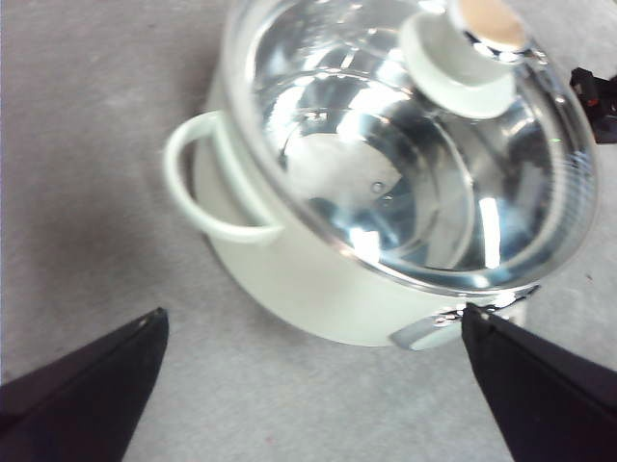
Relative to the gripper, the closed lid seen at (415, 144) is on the right.
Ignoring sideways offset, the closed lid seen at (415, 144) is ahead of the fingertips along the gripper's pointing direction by 26.2 cm.
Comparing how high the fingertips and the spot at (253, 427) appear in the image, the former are higher.
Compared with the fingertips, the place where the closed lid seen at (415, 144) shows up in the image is higher.
